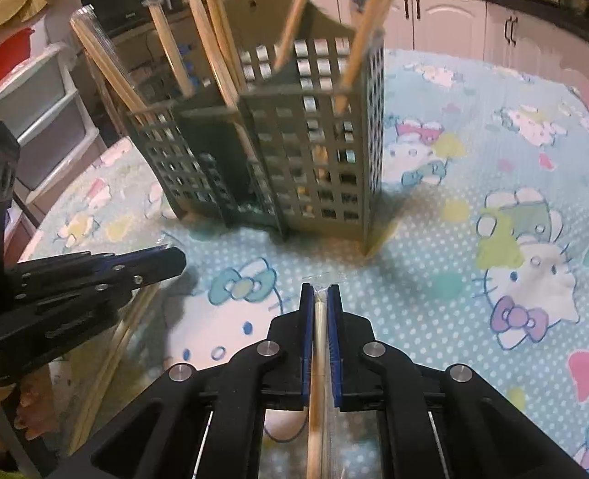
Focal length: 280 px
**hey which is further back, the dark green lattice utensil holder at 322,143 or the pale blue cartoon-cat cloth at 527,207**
The pale blue cartoon-cat cloth.

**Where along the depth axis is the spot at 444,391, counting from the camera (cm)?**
6.3 centimetres.

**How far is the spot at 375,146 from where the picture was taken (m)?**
0.154 metres.

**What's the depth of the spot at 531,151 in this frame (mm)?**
202 millimetres.

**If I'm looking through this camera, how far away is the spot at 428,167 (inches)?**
8.5 inches.

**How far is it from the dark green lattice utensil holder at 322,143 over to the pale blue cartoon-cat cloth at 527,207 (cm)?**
17.0 centimetres.

